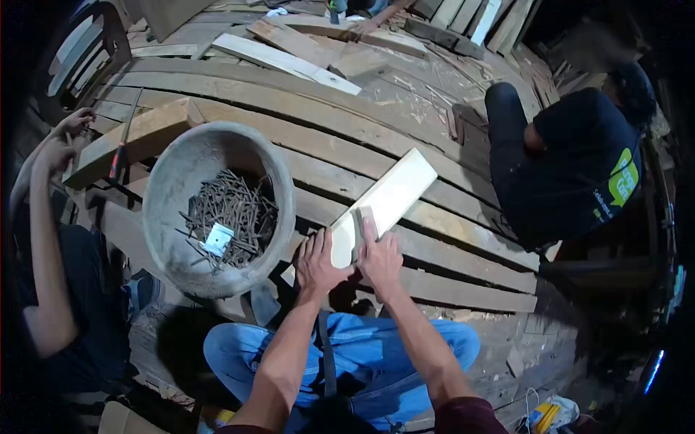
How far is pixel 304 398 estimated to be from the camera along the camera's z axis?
12.15 inches

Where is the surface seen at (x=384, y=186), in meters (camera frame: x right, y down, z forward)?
(0.080, -0.073, 0.552)

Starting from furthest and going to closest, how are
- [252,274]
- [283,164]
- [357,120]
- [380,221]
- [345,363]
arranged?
[357,120], [380,221], [345,363], [283,164], [252,274]

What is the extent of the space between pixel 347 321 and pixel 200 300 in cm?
44.4

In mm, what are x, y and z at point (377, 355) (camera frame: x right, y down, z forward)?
(53, 301, 408)

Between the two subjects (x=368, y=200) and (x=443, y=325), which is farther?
(x=368, y=200)

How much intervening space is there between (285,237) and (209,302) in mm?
461

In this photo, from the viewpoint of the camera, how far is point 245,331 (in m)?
0.32

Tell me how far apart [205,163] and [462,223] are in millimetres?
700

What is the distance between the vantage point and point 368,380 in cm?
43.7

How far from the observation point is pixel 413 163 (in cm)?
58.4

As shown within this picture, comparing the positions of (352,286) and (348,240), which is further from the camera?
(352,286)

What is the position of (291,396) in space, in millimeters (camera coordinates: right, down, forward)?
(-86, 255, 226)

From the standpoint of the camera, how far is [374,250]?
468mm

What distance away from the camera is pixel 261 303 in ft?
1.30

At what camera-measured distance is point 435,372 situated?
276 mm

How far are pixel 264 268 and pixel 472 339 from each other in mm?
430

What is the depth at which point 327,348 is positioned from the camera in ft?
1.30

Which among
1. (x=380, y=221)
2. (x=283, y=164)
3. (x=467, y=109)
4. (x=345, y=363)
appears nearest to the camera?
(x=283, y=164)

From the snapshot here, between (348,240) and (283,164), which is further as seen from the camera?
(348,240)

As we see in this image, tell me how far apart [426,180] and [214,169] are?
0.53m

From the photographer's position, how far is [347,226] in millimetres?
519

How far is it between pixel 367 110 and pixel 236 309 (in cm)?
70.5
